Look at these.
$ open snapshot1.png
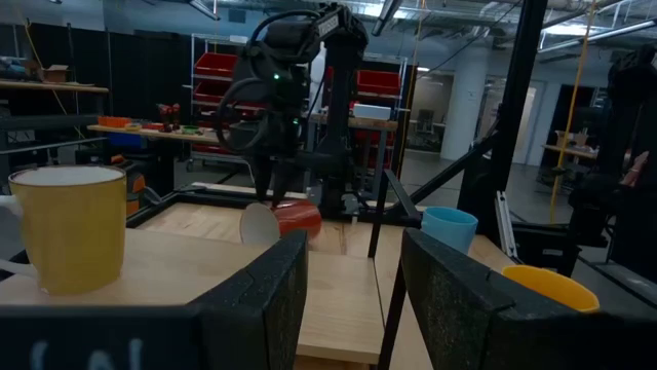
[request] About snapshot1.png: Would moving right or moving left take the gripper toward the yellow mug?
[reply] left
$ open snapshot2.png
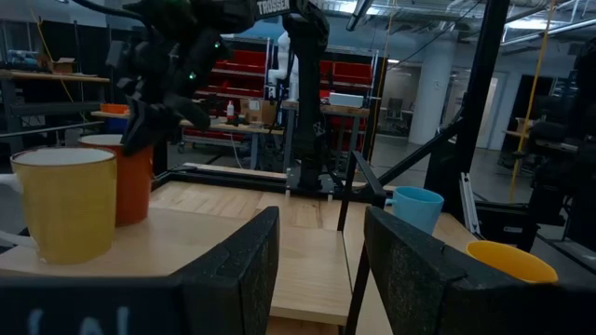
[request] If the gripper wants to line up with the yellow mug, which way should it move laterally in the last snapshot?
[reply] left
